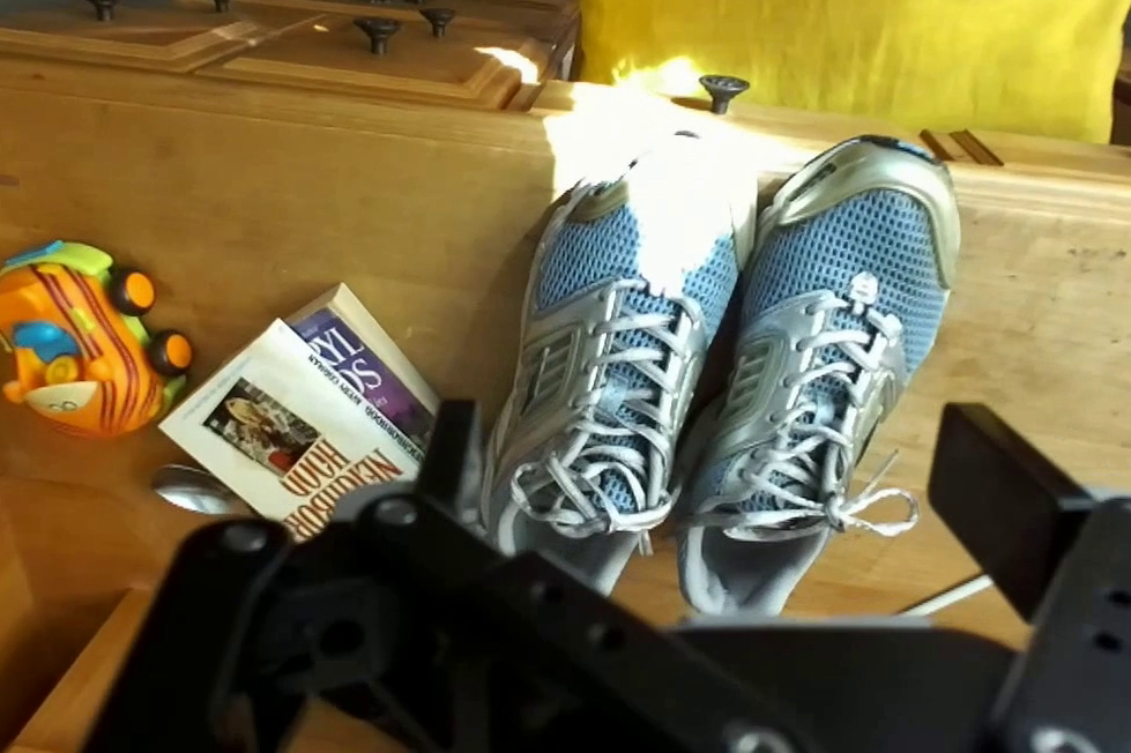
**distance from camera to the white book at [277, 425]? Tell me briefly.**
Somewhere near 19.6 inches.

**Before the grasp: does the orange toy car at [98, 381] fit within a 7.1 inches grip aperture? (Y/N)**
Y

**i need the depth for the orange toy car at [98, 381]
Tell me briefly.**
Depth: 19.0 inches.

